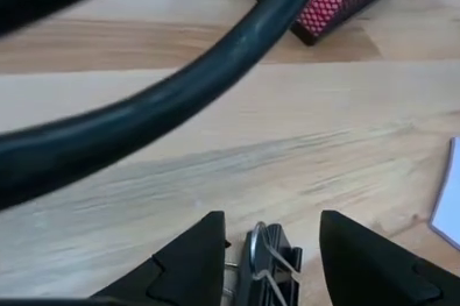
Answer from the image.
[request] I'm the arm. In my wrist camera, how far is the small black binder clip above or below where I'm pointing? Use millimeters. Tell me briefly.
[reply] You need 14 mm down.
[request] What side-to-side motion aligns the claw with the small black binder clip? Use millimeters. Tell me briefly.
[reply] That's 4 mm to the left.
